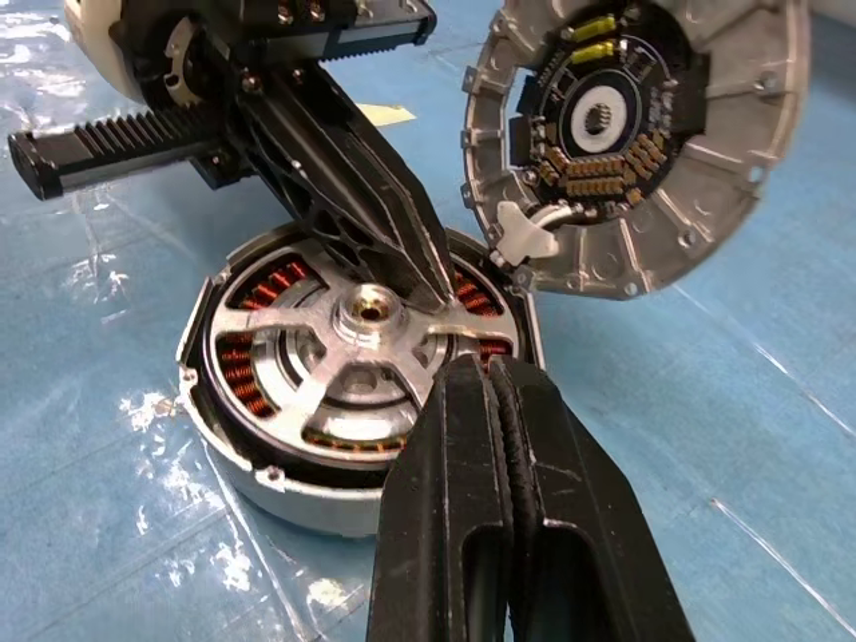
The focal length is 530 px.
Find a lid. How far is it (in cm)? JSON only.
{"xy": [644, 141], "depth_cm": 12.3}
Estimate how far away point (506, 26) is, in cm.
13.7
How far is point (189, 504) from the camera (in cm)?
14.4
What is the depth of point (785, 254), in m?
0.24
